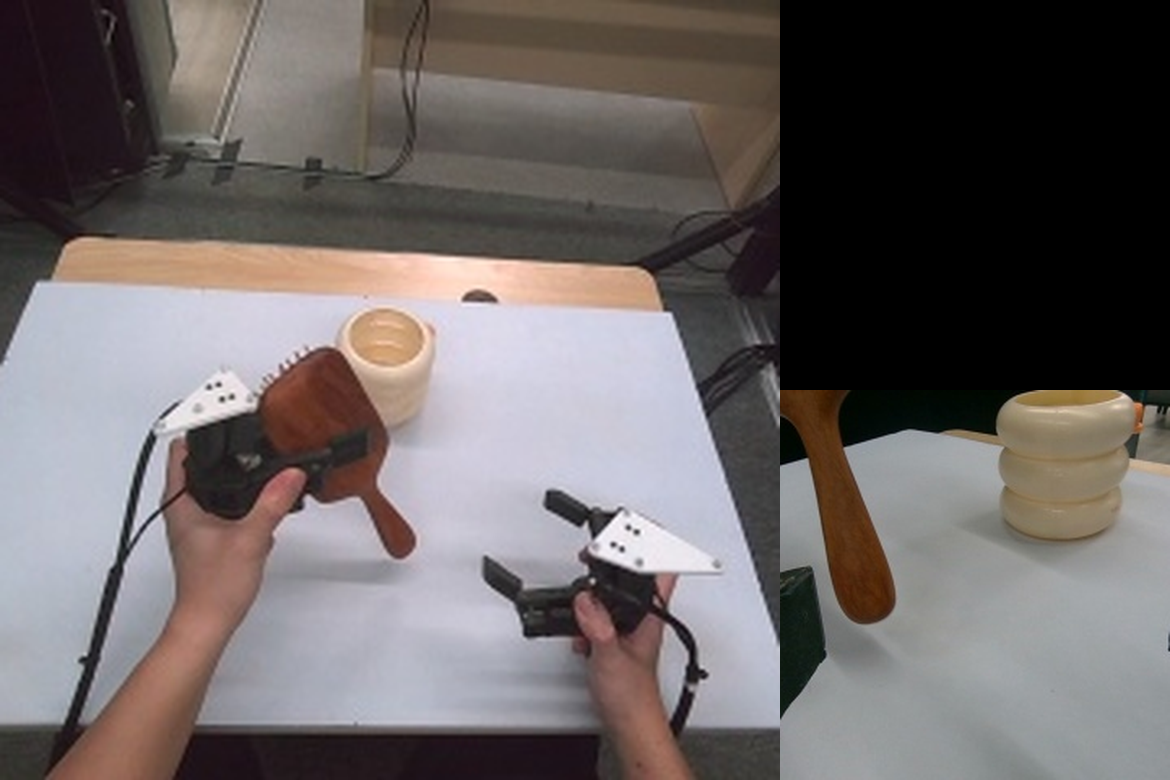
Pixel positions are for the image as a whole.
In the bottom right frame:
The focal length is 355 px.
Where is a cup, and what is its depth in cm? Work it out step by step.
Pixel: (1065, 464)
Edge pixels: (998, 464), (1128, 464)
Size in the image = 1128 − 998 = 130 px
Physical size ≈ 9.8 cm
Distance = focal length × physical size ÷ size in the image = 355 × 9.8 ÷ 130 = 26.8 cm
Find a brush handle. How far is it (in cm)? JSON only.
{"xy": [847, 527], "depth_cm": 16.7}
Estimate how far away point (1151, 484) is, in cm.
36.8
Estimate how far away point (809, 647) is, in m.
0.083
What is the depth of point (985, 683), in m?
0.182
